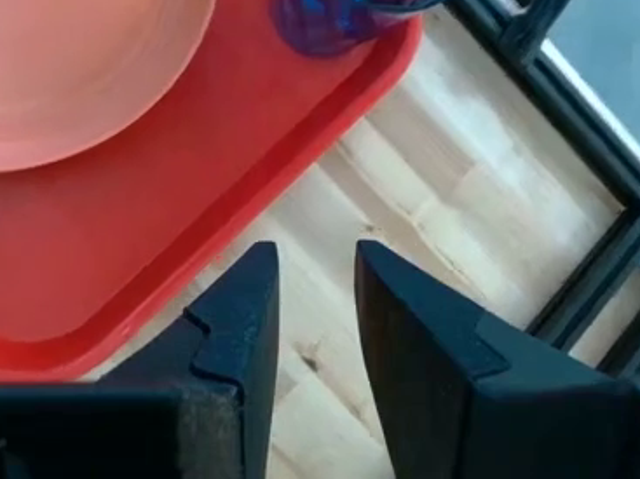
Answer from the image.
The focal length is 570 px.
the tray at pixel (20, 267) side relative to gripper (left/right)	left
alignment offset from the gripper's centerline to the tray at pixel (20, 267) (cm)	15.0 left and 10.8 down
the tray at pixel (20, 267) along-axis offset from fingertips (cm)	17.9
